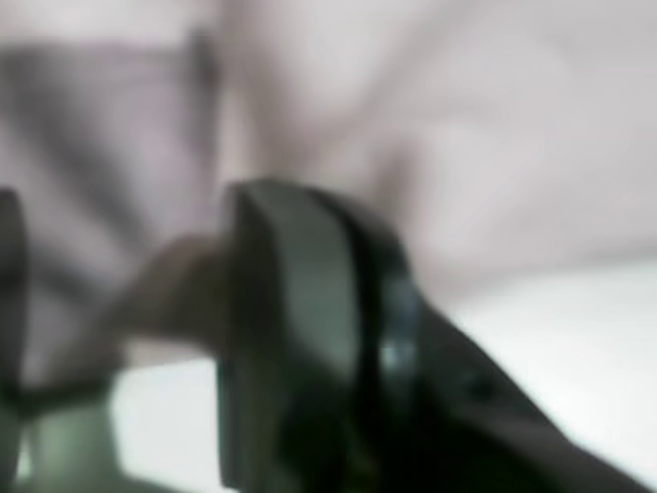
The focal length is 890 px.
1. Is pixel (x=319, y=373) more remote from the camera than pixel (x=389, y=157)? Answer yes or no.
No.
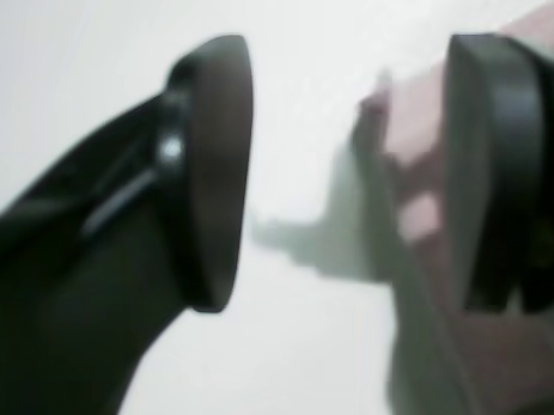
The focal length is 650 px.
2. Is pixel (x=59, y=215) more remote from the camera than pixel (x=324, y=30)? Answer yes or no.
No.
